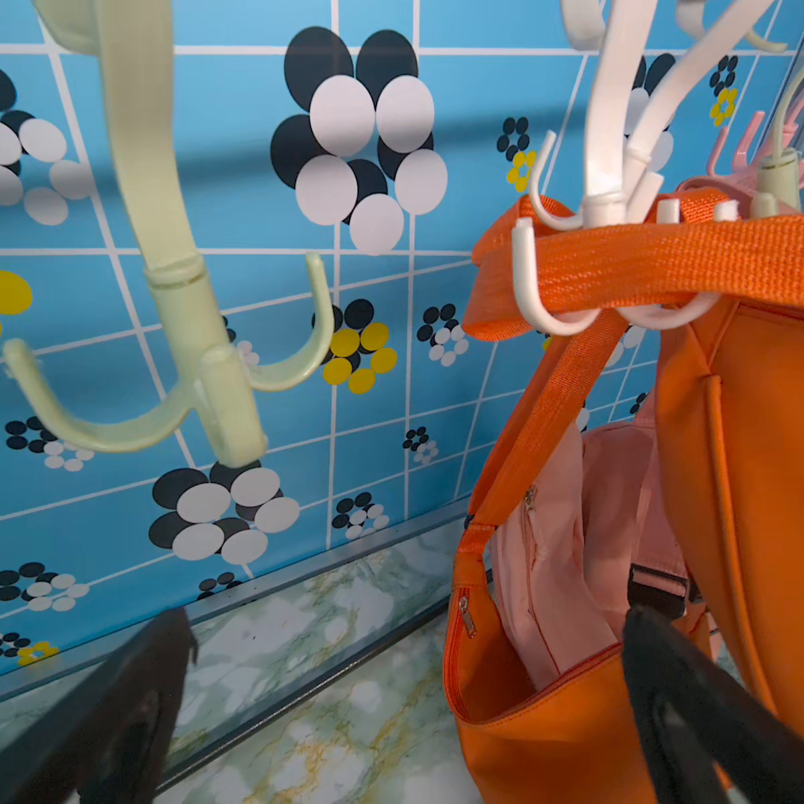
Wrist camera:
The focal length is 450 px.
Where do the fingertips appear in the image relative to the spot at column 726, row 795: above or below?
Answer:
Above.
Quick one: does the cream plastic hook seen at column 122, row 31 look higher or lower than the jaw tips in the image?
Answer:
Higher.
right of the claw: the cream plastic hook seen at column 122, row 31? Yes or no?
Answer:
No.
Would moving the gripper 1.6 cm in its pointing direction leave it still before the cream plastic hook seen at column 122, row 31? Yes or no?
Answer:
Yes.
